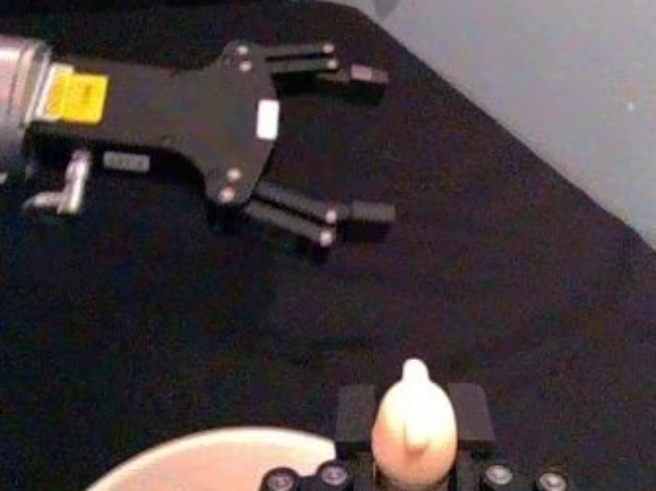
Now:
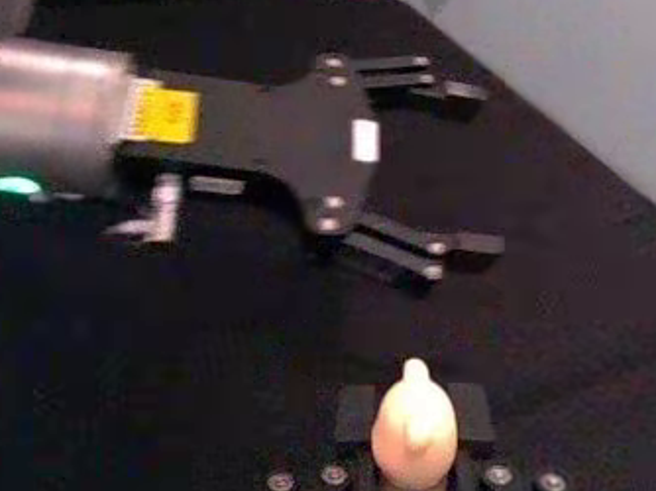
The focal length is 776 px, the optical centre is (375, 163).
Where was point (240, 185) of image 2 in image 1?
[147, 160]
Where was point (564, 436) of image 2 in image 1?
hidden
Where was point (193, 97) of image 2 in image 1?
[103, 80]
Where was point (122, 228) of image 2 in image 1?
[36, 201]
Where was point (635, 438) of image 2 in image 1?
[541, 403]
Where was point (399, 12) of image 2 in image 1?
[345, 16]
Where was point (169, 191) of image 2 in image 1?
[80, 166]
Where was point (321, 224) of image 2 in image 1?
[221, 195]
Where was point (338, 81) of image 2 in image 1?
[245, 66]
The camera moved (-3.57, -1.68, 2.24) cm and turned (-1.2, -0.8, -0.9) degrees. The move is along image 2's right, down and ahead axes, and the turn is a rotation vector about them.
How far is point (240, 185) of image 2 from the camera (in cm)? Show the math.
Match in image 1: (147, 160)
Lens distortion: small
Corrected for the turn = (147, 160) rotated by (1.2, 0.8, 0.9) degrees = (159, 140)
Parallax in x = 159 − 240 = -81 px
Pixels from centre = 159 − 375 = -216 px
Depth = (focal length × move right − pixels from centre × move ahead) ÷ parallax = (776 × (-3.57) − (-216) × 2.24) ÷ (-81) = (-2770.32 − (-483.84)) ÷ (-81) = -2286.48 ÷ (-81) = 28.2 cm
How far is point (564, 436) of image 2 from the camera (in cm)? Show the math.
Match in image 1: hidden, so can't triangulate
Depth ≈ 35.8 cm
